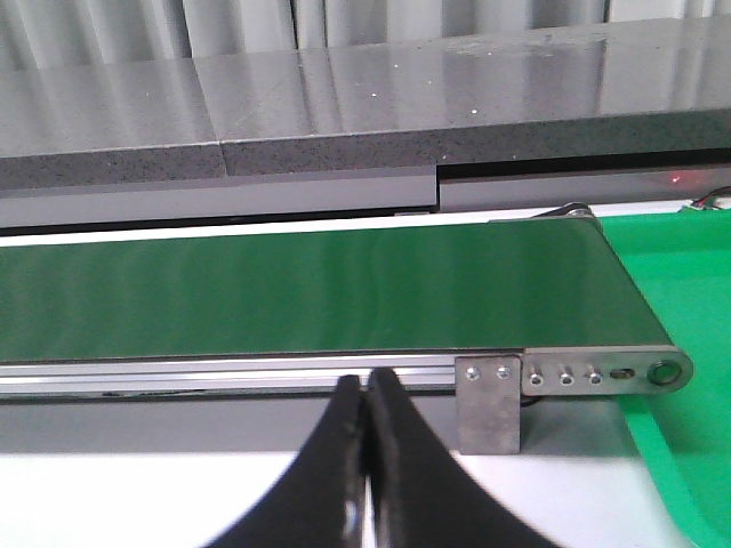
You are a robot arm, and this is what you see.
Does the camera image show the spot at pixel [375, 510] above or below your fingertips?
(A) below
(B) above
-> (A)
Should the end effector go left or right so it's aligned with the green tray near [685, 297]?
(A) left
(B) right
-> (B)
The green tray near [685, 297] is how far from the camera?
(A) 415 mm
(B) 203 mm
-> (A)
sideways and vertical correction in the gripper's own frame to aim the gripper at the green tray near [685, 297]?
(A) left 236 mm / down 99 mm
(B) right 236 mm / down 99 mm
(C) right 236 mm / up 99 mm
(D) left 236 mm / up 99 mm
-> (B)
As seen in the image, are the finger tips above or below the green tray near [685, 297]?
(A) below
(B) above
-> (A)
